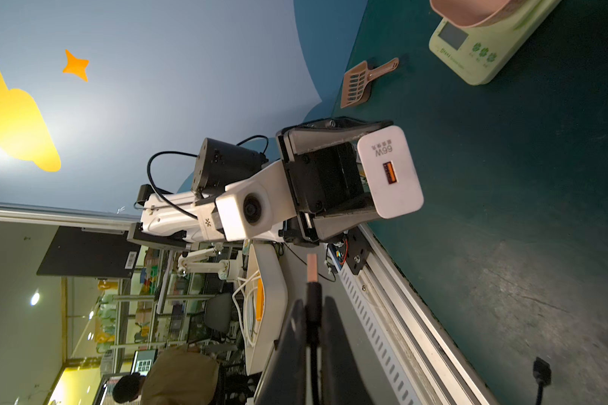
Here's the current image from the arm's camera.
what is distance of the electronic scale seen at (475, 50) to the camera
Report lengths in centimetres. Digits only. 32.8
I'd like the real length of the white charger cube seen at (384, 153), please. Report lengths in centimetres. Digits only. 4.5
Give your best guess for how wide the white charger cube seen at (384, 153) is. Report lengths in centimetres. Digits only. 2.6
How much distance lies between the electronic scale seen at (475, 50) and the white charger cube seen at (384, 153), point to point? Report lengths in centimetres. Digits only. 29.1
